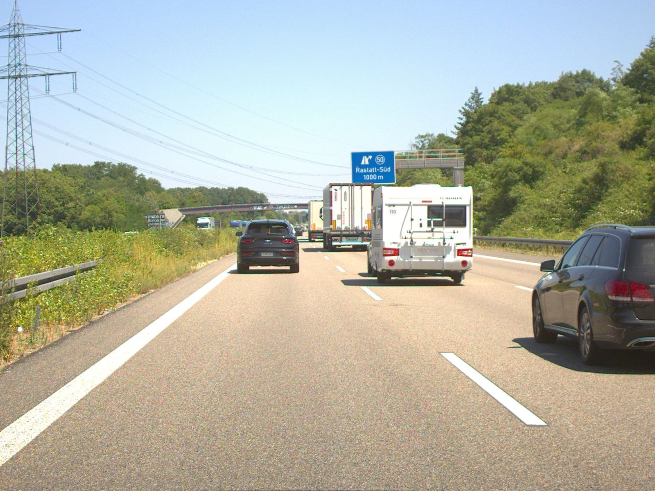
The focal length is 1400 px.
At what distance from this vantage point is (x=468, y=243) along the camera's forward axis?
3348 cm

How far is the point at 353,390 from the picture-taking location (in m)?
12.9

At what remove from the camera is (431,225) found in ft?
110

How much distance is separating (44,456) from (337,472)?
2.03 meters

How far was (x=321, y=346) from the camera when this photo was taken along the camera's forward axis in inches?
684

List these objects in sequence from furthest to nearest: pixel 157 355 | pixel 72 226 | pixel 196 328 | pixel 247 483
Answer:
pixel 72 226, pixel 196 328, pixel 157 355, pixel 247 483

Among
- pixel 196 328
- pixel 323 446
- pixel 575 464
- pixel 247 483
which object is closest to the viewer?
pixel 247 483

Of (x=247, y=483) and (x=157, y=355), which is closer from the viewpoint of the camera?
(x=247, y=483)

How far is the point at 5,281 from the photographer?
1809cm

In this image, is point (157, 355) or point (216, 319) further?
point (216, 319)

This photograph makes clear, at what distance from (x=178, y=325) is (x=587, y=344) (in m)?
7.14

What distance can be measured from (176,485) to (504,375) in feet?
21.6

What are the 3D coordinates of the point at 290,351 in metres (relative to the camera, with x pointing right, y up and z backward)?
(-0.44, -1.26, -16.81)

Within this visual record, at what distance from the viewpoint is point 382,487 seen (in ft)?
26.7

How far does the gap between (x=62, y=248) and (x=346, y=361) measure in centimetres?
918

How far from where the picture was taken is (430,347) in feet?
56.8

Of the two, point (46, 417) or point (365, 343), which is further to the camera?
point (365, 343)

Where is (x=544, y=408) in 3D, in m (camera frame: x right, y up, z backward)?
(1.77, -1.32, -11.46)

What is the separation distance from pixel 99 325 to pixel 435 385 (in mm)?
8911

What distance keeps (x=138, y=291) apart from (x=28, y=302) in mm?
8181

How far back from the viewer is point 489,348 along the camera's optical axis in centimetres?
1707

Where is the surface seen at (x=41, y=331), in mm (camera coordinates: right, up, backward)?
(-3968, -1184, -19444)

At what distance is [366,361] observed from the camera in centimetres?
1559
